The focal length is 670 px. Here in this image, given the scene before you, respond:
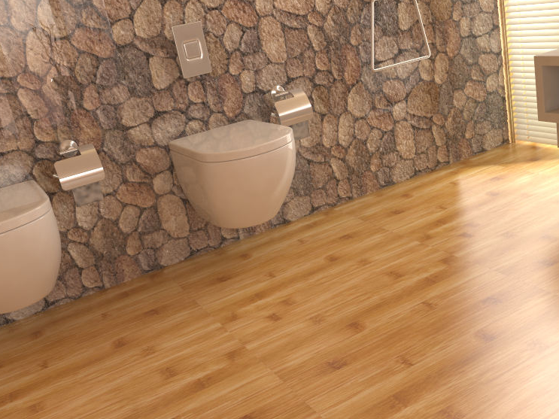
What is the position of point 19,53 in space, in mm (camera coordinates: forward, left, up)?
(2379, 904, 542)

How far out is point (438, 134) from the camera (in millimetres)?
3282

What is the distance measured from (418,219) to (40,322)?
153 centimetres

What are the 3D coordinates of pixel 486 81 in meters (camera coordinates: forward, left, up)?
(3.35, -1.05, 0.65)

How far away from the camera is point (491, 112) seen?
341 centimetres

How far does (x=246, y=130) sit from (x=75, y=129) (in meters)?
0.63

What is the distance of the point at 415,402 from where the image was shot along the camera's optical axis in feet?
5.29

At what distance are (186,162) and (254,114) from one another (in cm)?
45

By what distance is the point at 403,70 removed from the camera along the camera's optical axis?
311cm

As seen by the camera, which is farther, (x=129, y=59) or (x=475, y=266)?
(x=129, y=59)

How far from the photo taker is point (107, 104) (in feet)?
8.35

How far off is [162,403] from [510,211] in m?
1.57

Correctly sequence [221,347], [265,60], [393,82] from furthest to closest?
[393,82]
[265,60]
[221,347]

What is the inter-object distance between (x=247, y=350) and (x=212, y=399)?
24 centimetres

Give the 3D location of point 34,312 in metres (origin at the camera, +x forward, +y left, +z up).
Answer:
(2.58, 0.93, -0.39)

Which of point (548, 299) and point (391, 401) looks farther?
point (548, 299)

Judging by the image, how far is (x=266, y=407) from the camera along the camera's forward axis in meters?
1.72

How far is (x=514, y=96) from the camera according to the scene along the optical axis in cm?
346

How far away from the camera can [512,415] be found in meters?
1.49

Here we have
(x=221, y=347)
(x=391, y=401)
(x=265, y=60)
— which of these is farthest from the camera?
(x=265, y=60)

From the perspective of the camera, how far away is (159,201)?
271 centimetres

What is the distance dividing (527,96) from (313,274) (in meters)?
1.69
